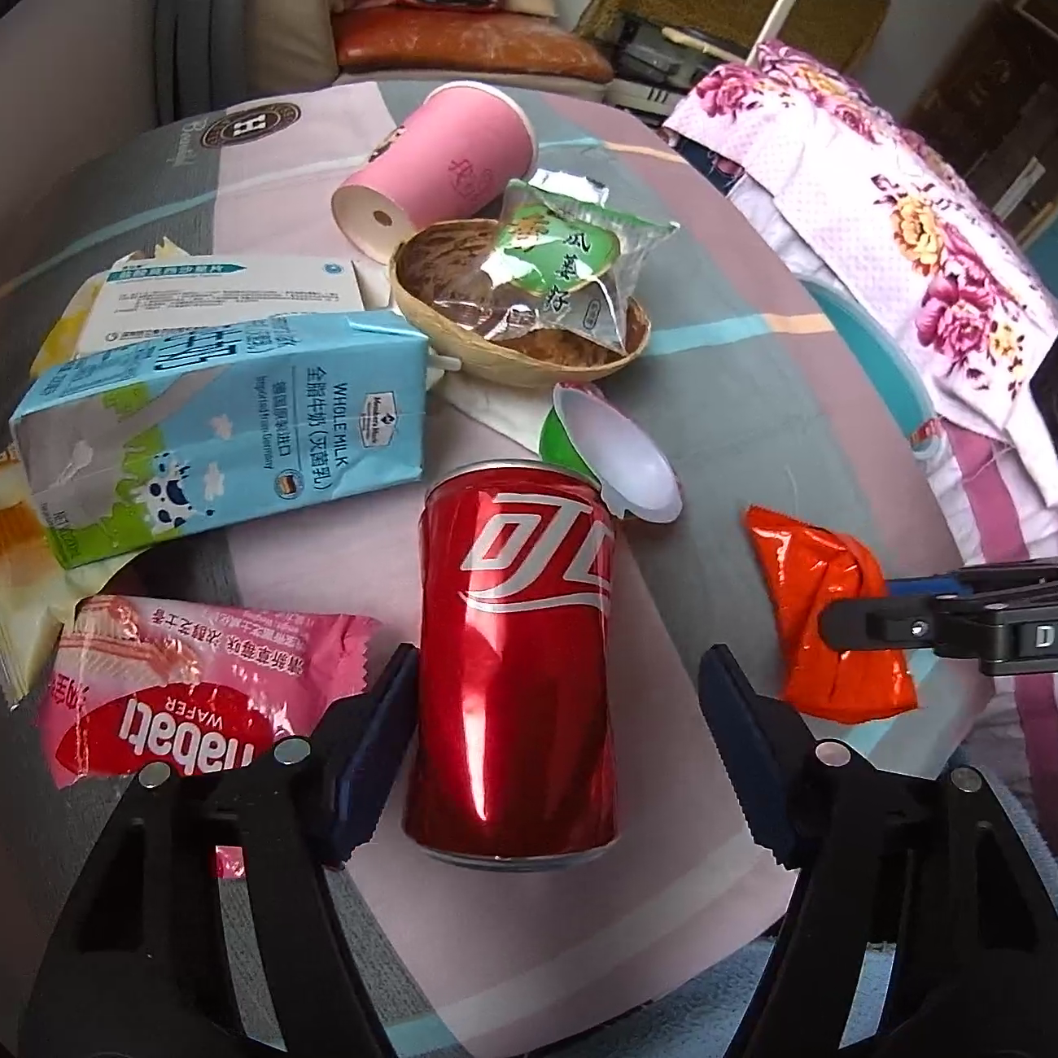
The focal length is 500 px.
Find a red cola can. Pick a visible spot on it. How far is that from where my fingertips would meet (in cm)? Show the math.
Where the fingertips would meet: pixel (558, 660), depth ~ 13.1 cm
Red cola can: pixel (517, 668), depth ~ 10.1 cm
Ahead = object depth - fingertip depth = 10.1 - 13.1 = -3.0 cm
Right of the fingertips ~ -0.8 cm
Down from the fingertips ~ -0.6 cm
Total distance = sqrt(ahead**2 + right**2 + down**2) = sqrt((-3.0)**2 + (-0.8)**2 + (-0.6)**2) = 3.2 cm
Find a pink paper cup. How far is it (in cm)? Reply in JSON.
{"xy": [435, 180], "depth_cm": 16.6}
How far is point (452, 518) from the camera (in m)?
0.11
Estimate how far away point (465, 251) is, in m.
0.18
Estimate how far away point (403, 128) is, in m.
0.16
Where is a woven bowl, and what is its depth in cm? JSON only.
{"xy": [505, 358], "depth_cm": 14.8}
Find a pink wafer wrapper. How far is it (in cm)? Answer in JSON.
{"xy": [191, 692], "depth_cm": 9.3}
